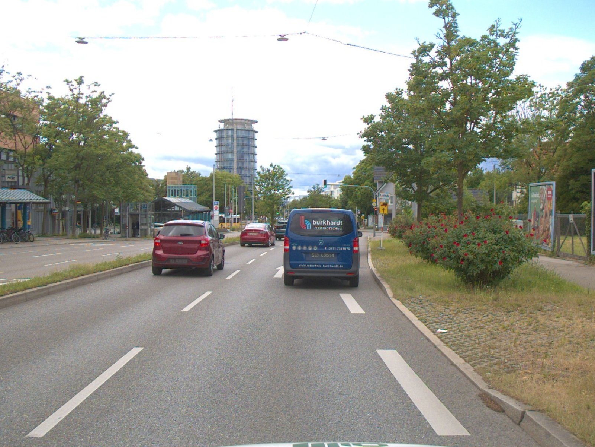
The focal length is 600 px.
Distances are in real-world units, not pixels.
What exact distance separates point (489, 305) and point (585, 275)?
6993 mm

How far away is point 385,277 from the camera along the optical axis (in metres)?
15.9

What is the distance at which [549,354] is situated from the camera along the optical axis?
22.0 feet

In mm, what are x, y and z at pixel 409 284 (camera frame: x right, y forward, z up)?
(2750, 14651, -1408)

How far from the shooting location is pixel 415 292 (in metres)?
13.1

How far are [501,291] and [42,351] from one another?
8.98 m

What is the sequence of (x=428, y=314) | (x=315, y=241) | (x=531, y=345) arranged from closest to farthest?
(x=531, y=345) < (x=428, y=314) < (x=315, y=241)

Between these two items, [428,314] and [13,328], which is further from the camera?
[428,314]

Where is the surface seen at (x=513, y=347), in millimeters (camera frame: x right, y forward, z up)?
(2647, 7313, -1447)

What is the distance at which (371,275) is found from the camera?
59.9ft

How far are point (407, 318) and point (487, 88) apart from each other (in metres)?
7.77

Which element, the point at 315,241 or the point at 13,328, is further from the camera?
the point at 315,241

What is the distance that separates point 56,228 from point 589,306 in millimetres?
73046

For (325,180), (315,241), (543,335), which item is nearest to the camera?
(543,335)

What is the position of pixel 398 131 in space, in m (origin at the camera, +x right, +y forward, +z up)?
(5.13, 30.44, 4.46)

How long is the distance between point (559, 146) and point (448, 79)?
151ft

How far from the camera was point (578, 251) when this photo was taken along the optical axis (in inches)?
1024

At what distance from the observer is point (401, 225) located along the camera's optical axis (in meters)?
35.6

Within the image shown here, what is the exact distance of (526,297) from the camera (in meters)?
11.3

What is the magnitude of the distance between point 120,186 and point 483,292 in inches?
2291

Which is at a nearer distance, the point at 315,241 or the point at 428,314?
the point at 428,314

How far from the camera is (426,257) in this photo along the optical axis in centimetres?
1877

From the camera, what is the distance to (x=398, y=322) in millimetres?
9566
